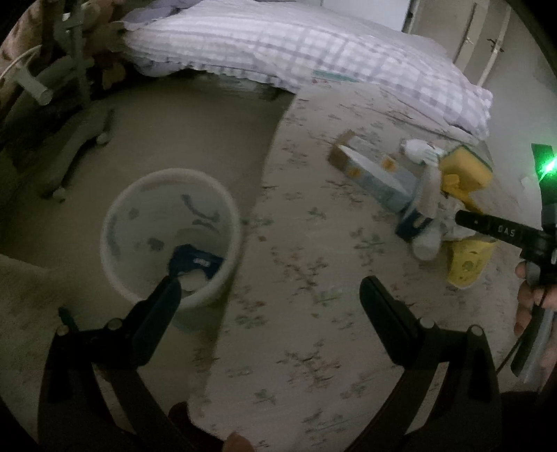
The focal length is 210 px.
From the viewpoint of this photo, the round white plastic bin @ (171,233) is 37.0 centimeters away.
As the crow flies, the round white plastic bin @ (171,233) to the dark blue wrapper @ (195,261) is 7.4 centimeters.
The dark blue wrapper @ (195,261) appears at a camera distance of 35.2 centimeters.
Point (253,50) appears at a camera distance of 44.3 centimeters.
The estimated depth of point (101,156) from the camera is 65.7 centimeters.
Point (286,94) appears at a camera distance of 88.8 centimeters.
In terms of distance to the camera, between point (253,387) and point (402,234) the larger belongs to point (402,234).
